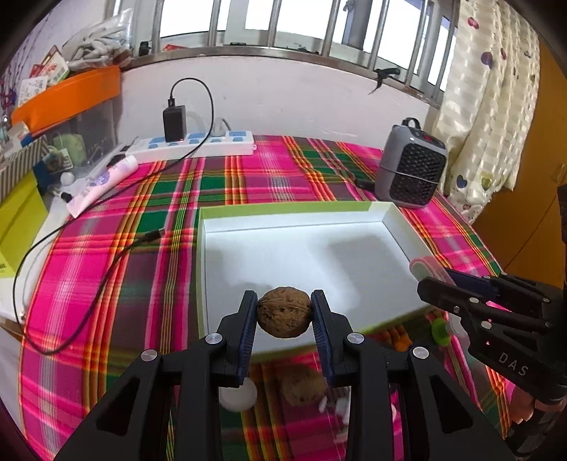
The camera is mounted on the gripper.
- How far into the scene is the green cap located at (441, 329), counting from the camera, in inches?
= 6.8
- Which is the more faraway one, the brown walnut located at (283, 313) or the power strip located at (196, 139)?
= power strip
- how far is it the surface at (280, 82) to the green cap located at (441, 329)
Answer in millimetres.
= 565
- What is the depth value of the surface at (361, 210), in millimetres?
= 263
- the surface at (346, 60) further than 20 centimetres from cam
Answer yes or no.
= yes
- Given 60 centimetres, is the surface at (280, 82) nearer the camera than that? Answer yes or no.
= yes
